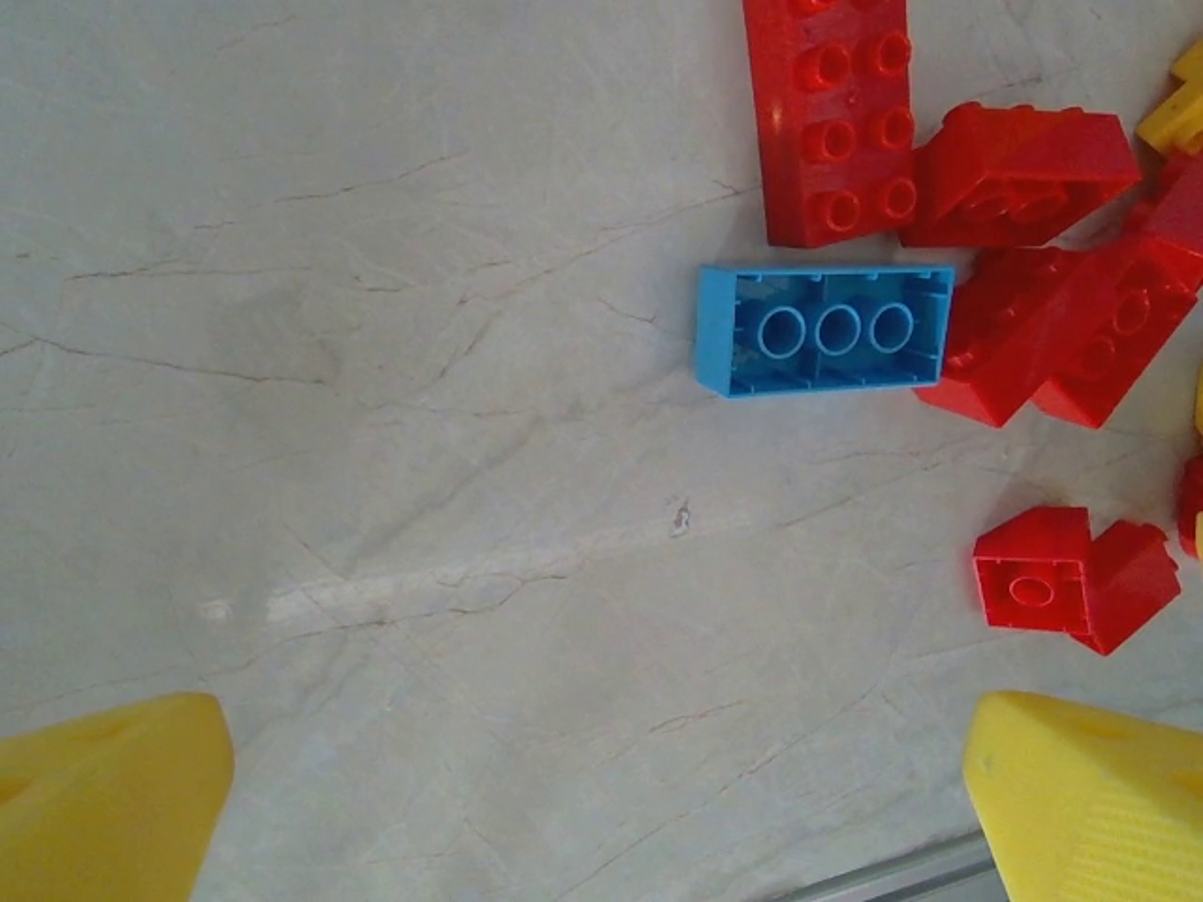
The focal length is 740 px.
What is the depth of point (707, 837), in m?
0.260
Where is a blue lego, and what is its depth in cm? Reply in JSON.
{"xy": [858, 327], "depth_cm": 18.8}
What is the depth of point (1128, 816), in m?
0.066
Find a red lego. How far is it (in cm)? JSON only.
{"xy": [829, 57], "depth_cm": 16.5}
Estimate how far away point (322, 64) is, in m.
0.157
